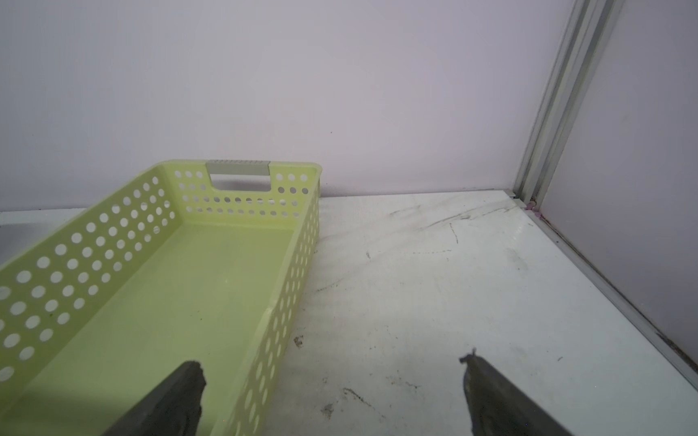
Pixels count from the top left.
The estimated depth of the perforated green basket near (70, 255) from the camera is 22.3cm.
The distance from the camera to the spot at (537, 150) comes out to 41.2cm.
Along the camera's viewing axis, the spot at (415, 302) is 26.1cm out.
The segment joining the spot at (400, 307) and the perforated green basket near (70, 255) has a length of 29.8cm.
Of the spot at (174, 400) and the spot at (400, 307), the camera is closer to the spot at (174, 400).
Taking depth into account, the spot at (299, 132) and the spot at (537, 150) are 34.2cm apart.
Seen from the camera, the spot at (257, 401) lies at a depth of 14.9cm.
